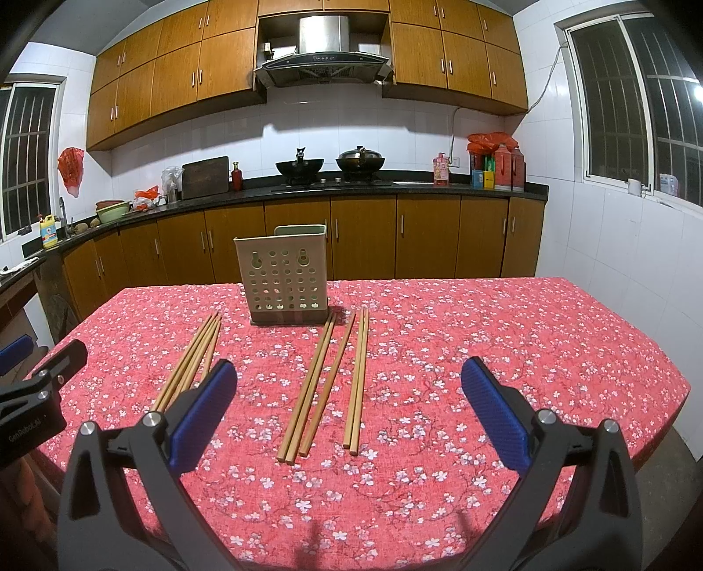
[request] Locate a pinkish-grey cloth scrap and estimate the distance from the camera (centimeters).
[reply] I can't answer that: there isn't a pinkish-grey cloth scrap in the photo.
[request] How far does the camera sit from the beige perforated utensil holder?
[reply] I'd say 38.6 cm.
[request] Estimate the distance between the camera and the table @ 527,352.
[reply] About 31.8 cm.
